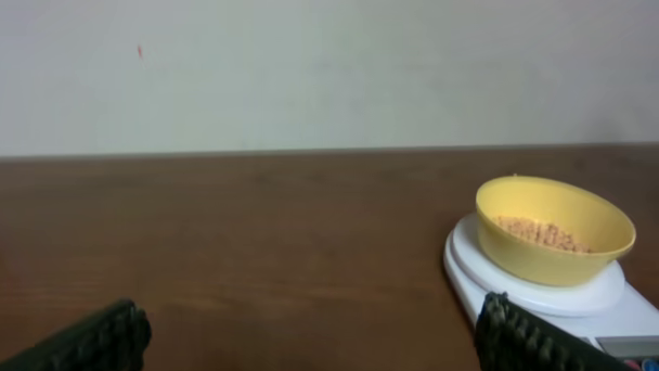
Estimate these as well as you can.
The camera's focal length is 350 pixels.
the white scale seen at column 599, row 309 sideways distance from gripper: right 22.4 cm
the pale yellow bowl seen at column 542, row 200 left or right of hand: right
forward fingertip travel left to the white scale seen at column 599, row 309: 13.6 cm
